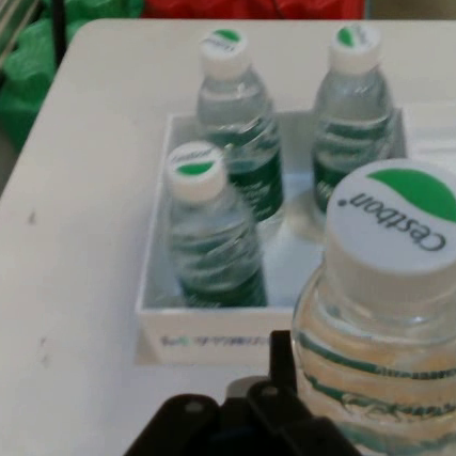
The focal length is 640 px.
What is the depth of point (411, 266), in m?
0.13
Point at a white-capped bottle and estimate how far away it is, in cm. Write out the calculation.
Pixel: (214, 248)
Endpoints: (167, 230), (253, 220)
Size in the image = sqrt((253 - 167)**2 + (230 - 220)**2) = 87 px
Real size ~ 5.3 cm
Depth = focal length * real size / size in the image = 640 * 5.3 / 87 = 39.0 cm
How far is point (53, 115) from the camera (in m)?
0.69
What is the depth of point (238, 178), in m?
0.48
